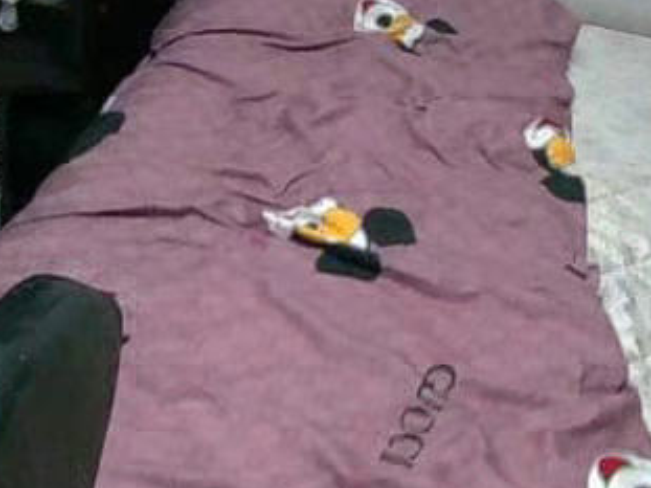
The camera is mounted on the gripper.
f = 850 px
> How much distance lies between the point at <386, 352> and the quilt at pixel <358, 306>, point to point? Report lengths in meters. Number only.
0.054
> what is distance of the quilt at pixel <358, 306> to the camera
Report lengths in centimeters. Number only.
66.1
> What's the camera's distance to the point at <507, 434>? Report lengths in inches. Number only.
22.3
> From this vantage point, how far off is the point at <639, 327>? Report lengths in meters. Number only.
0.721
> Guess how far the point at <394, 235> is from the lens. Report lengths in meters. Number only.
0.745
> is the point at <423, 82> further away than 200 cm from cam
no
